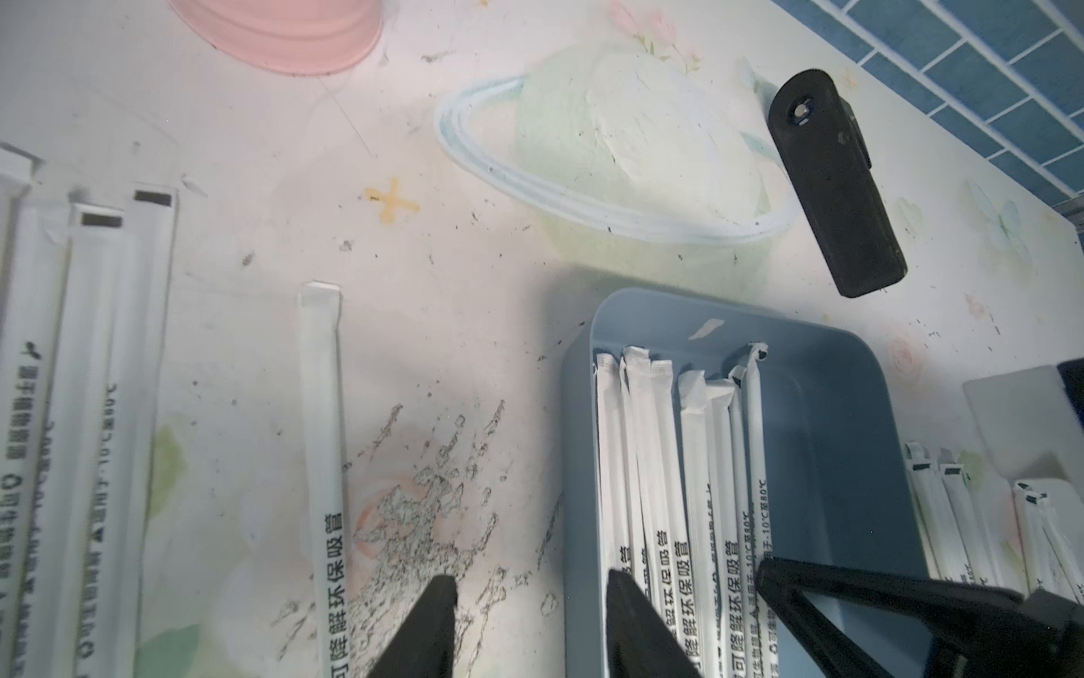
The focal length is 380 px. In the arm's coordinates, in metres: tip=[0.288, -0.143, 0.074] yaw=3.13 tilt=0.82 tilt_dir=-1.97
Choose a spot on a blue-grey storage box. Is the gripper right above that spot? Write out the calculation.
Blue-grey storage box: pixel (837, 481)
Going straight down, the gripper lands at: (467, 538)
Error right in the picture ≈ 0.214 m
Error up in the picture ≈ 0.019 m
Picture right, in the arm's axes = (cos(yaw), sin(yaw)) = (cos(3.13), sin(3.13)) = (-1.000, 0.012)
Picture up, in the arm's axes = (-sin(yaw), cos(yaw)) = (-0.012, -1.000)
Move = error right × picture right + error up × picture up = 0.214 × (-1.000, 0.012) + 0.019 × (-0.012, -1.000) = (-0.214, -0.016) m
Target = tip + move = (0.288, -0.143) + (-0.214, -0.016) = (0.074, -0.159) m
Length of the move = √((-0.214)² + (-0.016)²) = 0.215 m
Lined up (within 0.02 m)? 0.215 ≥ 0.02, so no
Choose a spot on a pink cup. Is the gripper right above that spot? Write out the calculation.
Pink cup: pixel (288, 36)
Going straight down, the gripper lands at: (467, 538)
Error right in the picture ≈ -0.088 m
Error up in the picture ≈ 0.189 m
Picture right, in the arm's axes = (cos(yaw), sin(yaw)) = (cos(3.13), sin(3.13)) = (-1.000, 0.012)
Picture up, in the arm's axes = (-sin(yaw), cos(yaw)) = (-0.012, -1.000)
Move = error right × picture right + error up × picture up = -0.088 × (-1.000, 0.012) + 0.189 × (-0.012, -1.000) = (0.086, -0.190) m
Target = tip + move = (0.288, -0.143) + (0.086, -0.190) = (0.374, -0.333) m
Length of the move = √(0.086² + (-0.190)²) = 0.209 m
Lined up (within 0.02 m)? 0.209 ≥ 0.02, so no
